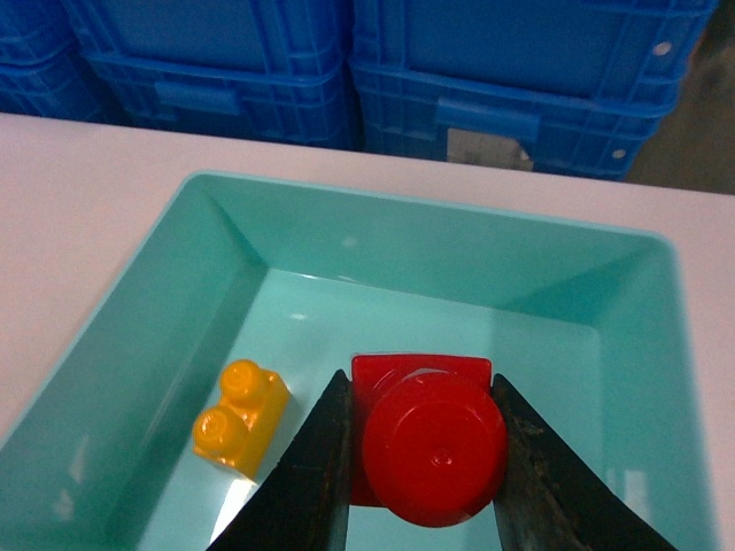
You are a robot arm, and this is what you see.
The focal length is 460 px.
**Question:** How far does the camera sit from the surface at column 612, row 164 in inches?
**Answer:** 18.3 inches

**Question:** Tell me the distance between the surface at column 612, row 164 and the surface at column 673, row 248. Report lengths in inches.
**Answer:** 9.8 inches

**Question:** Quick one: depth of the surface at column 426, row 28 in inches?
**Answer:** 16.7 inches

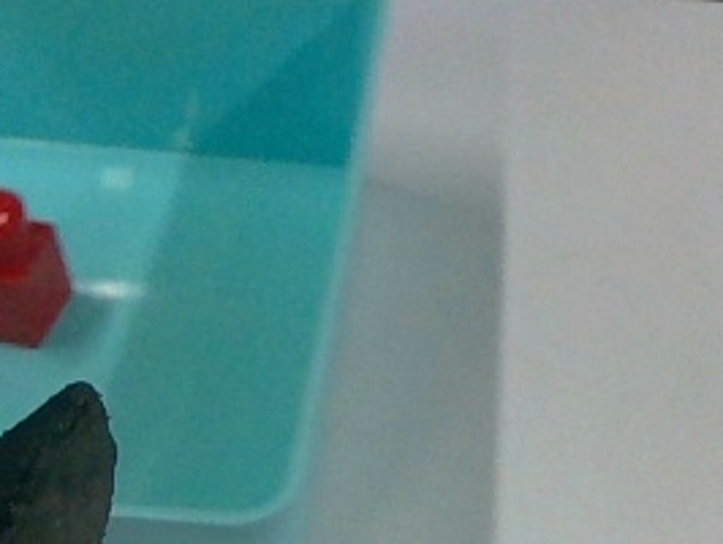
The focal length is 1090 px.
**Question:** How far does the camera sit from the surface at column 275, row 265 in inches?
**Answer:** 17.4 inches

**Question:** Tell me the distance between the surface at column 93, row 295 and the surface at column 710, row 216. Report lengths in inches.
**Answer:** 10.3 inches

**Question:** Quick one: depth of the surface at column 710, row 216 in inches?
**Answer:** 18.6 inches

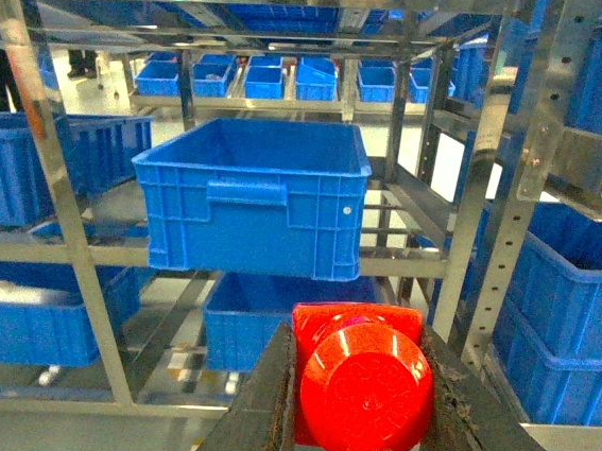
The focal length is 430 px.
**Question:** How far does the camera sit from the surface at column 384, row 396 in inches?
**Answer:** 3.0 inches

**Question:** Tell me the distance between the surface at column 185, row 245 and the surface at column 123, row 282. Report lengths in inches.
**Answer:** 21.9 inches

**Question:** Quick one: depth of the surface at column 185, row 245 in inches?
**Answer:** 24.1 inches

